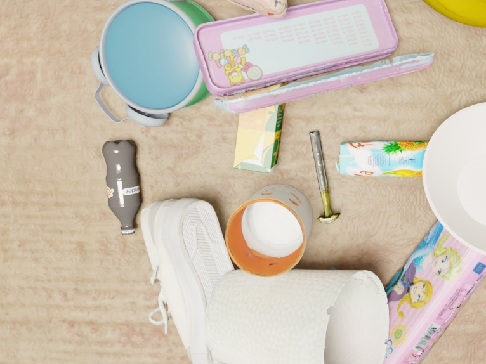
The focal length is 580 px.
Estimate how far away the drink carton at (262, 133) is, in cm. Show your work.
Opposite edges: (264, 87), (254, 171)
Real span across the line of sight ≈ 9.2 cm
Apparent span = sqrt((264 - 254)^2 + (171 - 87)^2) = 85 px
Depth = focal length * real span / apparent span = 580 * 9.2 / 85 = 62.8 cm
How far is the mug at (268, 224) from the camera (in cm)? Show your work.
Opposite edges: (269, 185), (268, 276)
Real span across the line of sight ≈ 9.9 cm
Apparent span = sqrt((269 - 268)^2 + (276 - 185)^2) = 91 px
Depth = focal length * real span / apparent span = 580 * 9.9 / 91 = 63.1 cm
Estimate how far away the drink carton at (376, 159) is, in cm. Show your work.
Opposite edges: (338, 159), (423, 159)
Real span across the line of sight ≈ 9.4 cm
Apparent span = 423 - 338 = 85 px
Depth = focal length * real span / apparent span = 580 * 9.4 / 85 = 64.1 cm
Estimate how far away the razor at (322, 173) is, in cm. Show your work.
Opposite edges: (317, 130), (326, 223)
Real span across the line of sight ≈ 10.7 cm
Apparent span = sqrt((326 - 317)^2 + (223 - 130)^2) = 93 px
Depth = focal length * real span / apparent span = 580 * 10.7 / 93 = 66.7 cm
